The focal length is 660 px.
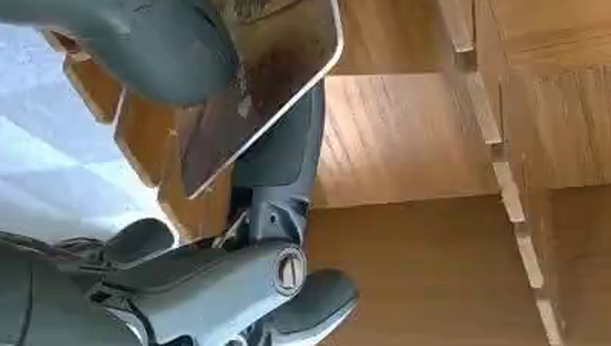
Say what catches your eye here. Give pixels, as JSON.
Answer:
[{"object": "picture-printed card", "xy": [265, 6]}]

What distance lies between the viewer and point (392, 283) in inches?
9.25

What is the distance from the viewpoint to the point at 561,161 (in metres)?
0.220

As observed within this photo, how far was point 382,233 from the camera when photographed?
0.812ft

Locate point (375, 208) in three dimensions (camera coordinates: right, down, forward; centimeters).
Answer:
(2.6, 1.3, 25.4)

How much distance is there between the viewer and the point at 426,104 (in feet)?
0.700

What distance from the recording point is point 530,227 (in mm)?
173

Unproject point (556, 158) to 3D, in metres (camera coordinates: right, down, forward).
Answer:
(0.079, -0.005, 0.219)

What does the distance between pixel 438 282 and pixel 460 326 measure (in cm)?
1.7

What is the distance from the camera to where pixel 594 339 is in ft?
0.657

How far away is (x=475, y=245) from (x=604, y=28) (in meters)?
0.086

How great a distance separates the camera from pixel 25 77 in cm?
180.4

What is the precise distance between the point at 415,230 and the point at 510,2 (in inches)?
3.82

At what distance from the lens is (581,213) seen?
221 millimetres
